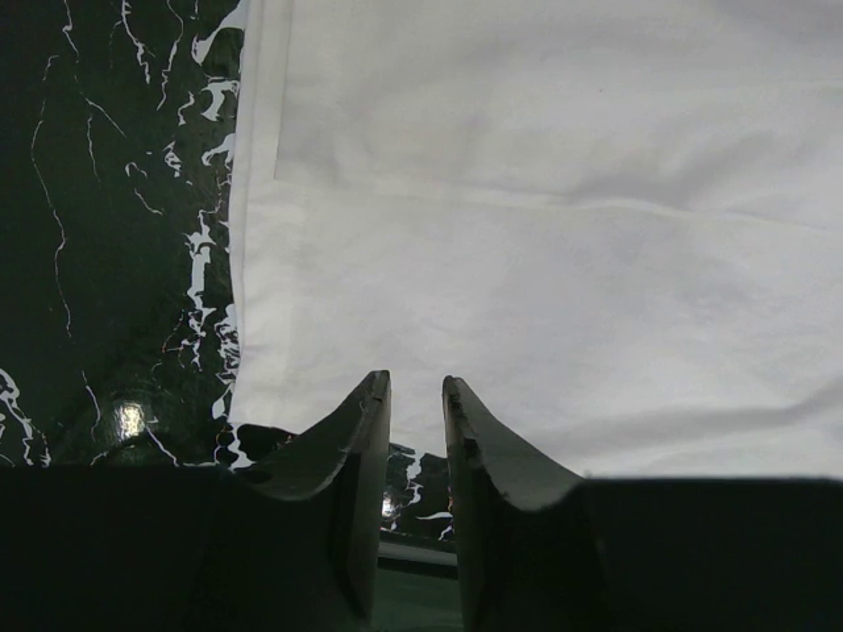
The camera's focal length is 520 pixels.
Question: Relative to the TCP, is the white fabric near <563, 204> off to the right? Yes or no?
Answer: yes

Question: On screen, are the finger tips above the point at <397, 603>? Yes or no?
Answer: yes

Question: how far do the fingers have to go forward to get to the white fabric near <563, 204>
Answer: 8.8 cm

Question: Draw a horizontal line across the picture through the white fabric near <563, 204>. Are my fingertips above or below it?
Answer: below

